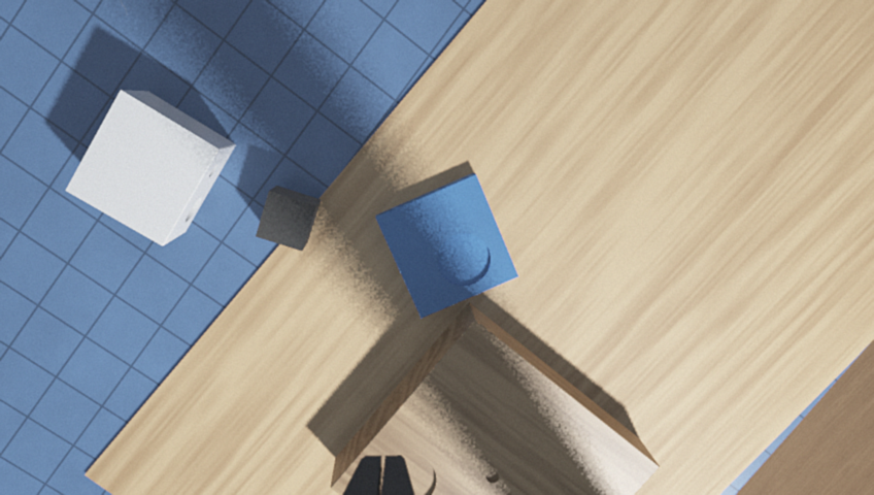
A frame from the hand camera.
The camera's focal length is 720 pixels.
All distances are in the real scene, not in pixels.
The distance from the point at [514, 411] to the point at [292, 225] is 16.5 centimetres.
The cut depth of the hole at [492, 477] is 0.3 centimetres.
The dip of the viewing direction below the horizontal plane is 78°.
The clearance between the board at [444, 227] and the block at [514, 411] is 0.5 centimetres.
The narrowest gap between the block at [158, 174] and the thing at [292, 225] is 3.1 centimetres.
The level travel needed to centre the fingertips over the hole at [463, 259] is 4.7 centimetres.
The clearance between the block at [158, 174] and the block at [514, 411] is 15.7 centimetres.
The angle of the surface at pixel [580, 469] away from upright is 90°.
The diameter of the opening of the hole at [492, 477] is 0.8 centimetres.
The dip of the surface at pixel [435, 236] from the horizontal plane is 0°.
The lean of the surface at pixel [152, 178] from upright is 90°.
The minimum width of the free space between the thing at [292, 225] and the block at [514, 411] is 9.8 centimetres.
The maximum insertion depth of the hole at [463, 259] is 0.3 centimetres.
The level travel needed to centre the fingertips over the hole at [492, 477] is 15.6 centimetres.
